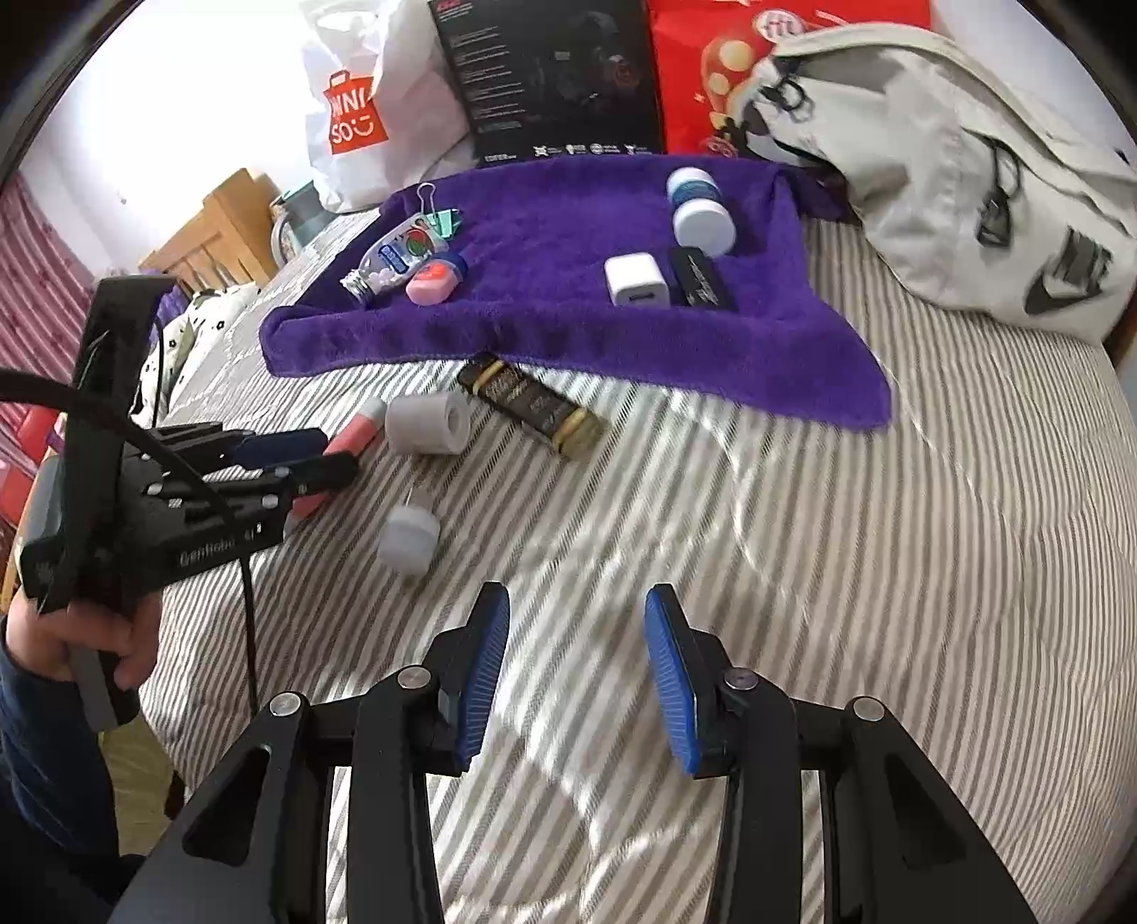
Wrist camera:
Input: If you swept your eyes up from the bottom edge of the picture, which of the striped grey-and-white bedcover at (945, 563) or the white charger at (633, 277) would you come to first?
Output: The striped grey-and-white bedcover.
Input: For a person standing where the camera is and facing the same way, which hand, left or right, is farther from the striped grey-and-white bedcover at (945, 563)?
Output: Left.
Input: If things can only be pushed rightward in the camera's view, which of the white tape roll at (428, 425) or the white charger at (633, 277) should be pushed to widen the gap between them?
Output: The white charger.
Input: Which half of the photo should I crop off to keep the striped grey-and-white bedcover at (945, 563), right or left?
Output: Left.
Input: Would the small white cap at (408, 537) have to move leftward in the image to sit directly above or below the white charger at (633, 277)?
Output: No.
